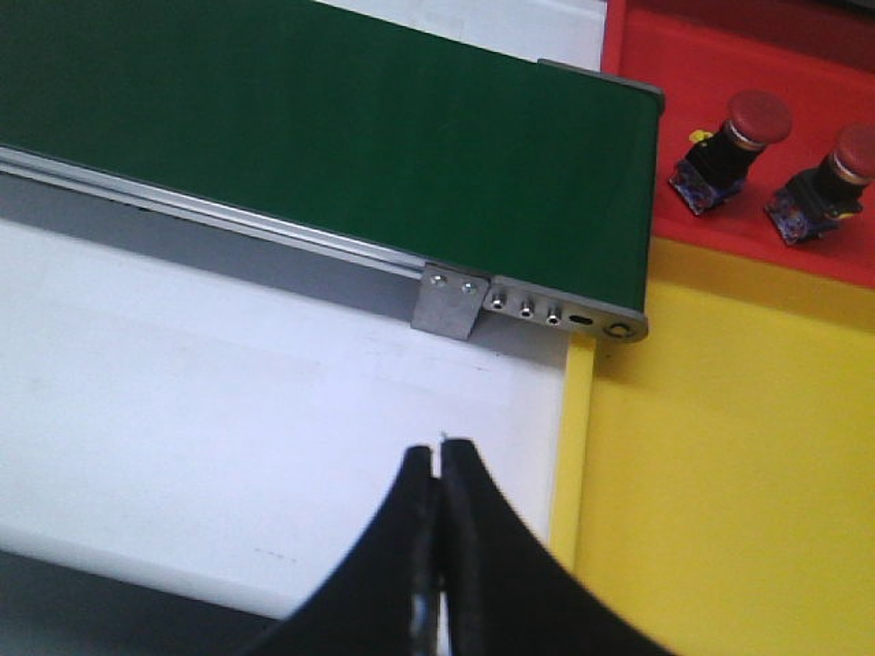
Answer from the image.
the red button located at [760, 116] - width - 0.035m.
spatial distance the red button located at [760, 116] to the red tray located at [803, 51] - 0.206m.
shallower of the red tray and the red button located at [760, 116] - The red button.
